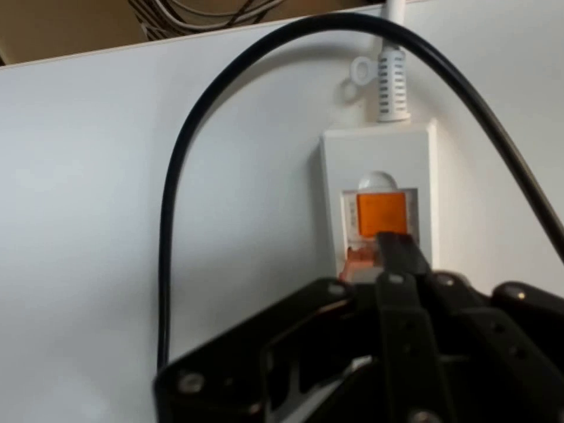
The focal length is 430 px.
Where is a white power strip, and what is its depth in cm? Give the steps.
Position in the image: (380, 156)
Opposite edges: (326, 200), (438, 193)
Apparent size = √((438 − 326)² + (200 − 193)²) = 112 px
True size ≈ 4.7 cm
Depth = focal length × true size ÷ apparent size = 430 × 4.7 ÷ 112 = 18.0 cm
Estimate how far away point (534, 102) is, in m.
0.19
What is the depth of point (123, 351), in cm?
30.3
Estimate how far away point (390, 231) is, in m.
0.19
